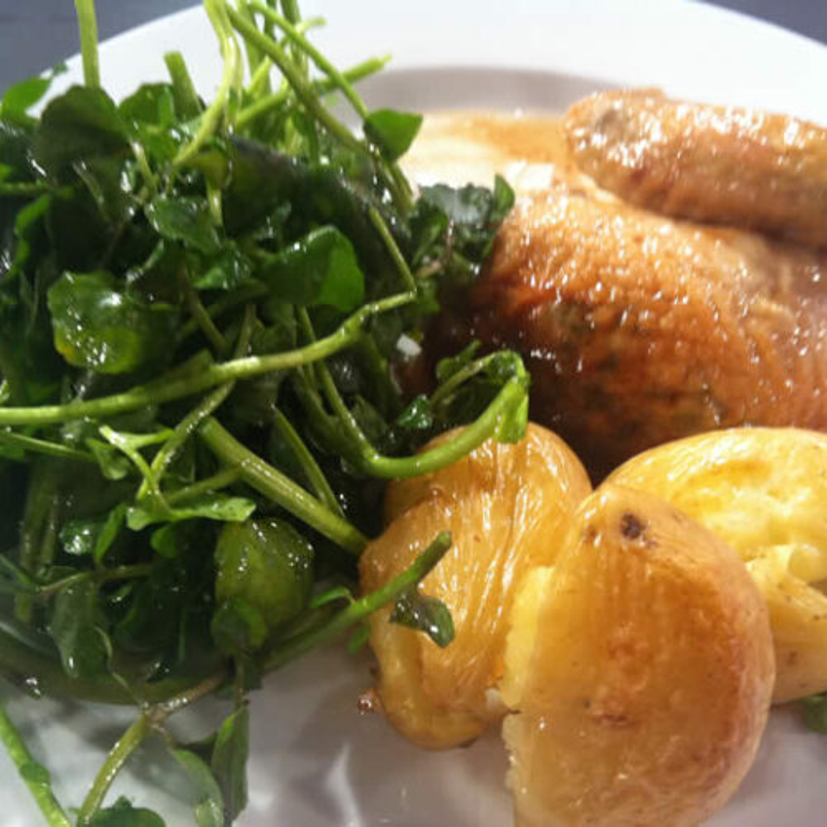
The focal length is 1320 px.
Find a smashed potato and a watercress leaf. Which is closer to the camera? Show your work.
Smashed potato: at (468, 578), depth ≈ 23.9 cm
Watercress leaf: at (306, 200), depth ≈ 26.3 cm
Compare the depths: 23.9 < 26.3
Closer: smashed potato
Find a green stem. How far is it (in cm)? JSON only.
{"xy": [430, 455], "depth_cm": 24.9}
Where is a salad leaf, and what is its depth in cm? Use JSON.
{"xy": [106, 325], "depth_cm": 23.7}
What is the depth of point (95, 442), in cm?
23.8
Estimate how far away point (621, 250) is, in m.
0.29
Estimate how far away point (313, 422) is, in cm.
26.1
